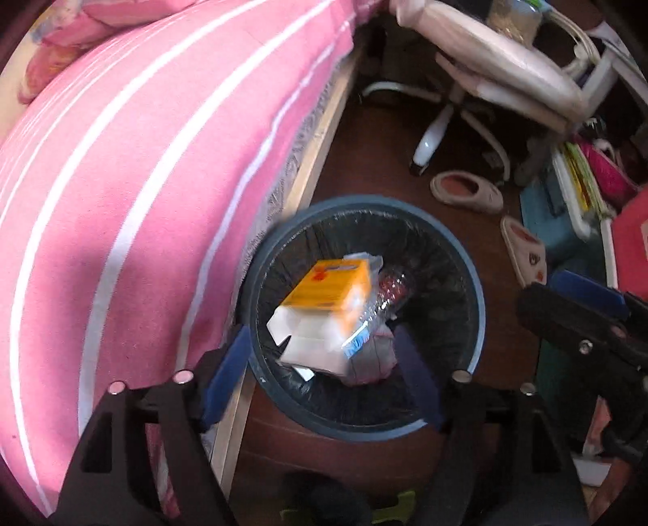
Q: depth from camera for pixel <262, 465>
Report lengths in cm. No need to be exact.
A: It's roughly 41 cm from the lens.
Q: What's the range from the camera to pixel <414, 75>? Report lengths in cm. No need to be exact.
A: It's 75 cm away.
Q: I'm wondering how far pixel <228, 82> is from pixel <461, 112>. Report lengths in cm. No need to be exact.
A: About 76 cm, straight-line.
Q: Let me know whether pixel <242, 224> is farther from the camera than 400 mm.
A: No
